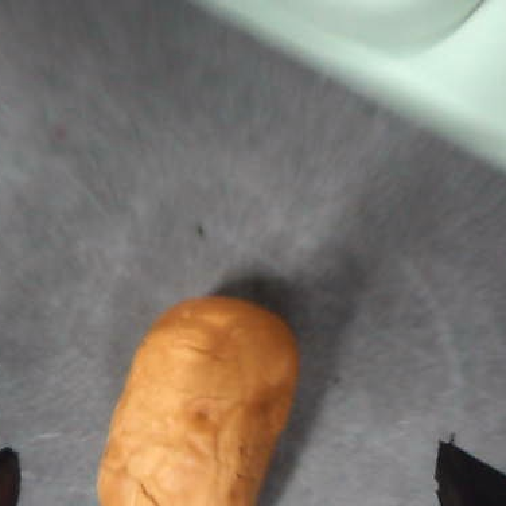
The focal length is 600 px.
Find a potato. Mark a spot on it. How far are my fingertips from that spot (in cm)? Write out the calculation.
Where the fingertips would meet: pixel (232, 466), depth ~ 12.3 cm
Potato: pixel (199, 417), depth ~ 17.3 cm
Forward = object depth - fingertip depth = 17.3 - 12.3 = 5.0 cm
Right of the fingertips ~ -0.9 cm
Down from the fingertips ~ -0.2 cm
Straight-line distance = sqrt(forward**2 + right**2 + down**2) = sqrt(5.0**2 + (-0.9)**2 + (-0.2)**2) = 5.1 cm
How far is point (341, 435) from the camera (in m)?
0.21
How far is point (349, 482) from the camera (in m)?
0.21
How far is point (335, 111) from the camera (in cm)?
20.4
